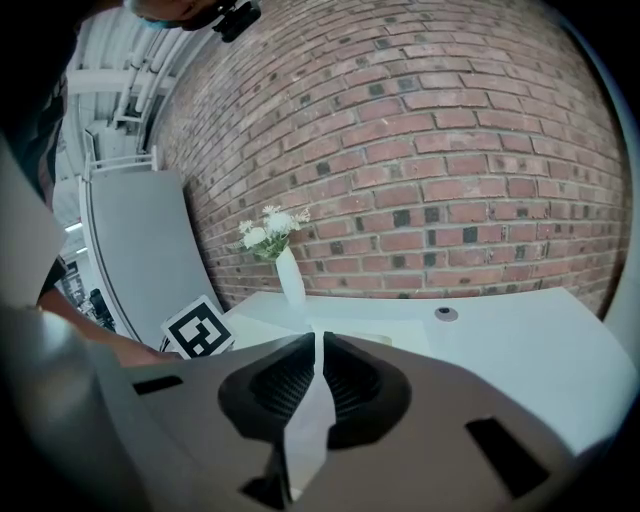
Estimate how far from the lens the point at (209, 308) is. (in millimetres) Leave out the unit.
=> 145
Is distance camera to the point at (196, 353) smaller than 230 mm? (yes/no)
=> Yes.
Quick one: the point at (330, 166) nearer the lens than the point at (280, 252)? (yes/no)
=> Yes.
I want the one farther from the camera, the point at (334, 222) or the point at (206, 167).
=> point at (206, 167)
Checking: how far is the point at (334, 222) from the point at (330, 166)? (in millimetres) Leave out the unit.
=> 156
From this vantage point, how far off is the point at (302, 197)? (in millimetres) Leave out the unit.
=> 437
